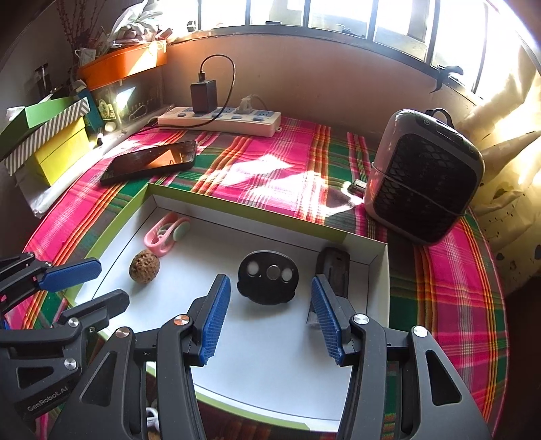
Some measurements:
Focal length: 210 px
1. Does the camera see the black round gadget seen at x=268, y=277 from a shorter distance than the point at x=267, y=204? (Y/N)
Y.
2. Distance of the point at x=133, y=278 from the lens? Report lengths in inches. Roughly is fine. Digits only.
6
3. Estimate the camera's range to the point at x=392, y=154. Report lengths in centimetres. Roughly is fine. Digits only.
16
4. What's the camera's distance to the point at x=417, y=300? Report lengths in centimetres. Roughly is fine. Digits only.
16
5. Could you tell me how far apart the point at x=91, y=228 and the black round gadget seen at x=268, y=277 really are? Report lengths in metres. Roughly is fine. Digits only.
0.23
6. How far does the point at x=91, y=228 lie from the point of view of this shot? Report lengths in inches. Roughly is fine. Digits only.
8
